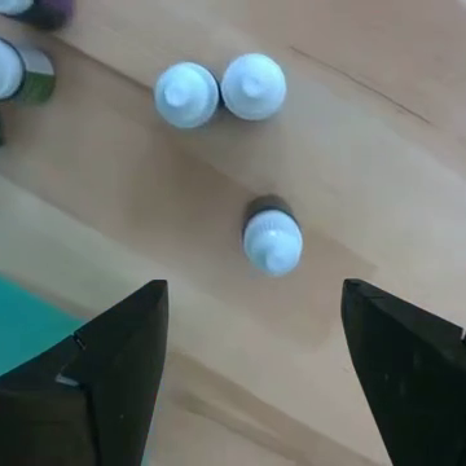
Can you work out the 3D position of the bottle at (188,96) relative to the camera? Please use x right, y down, z forward and give the numbers in mm.
Answer: (-9, -34, 107)
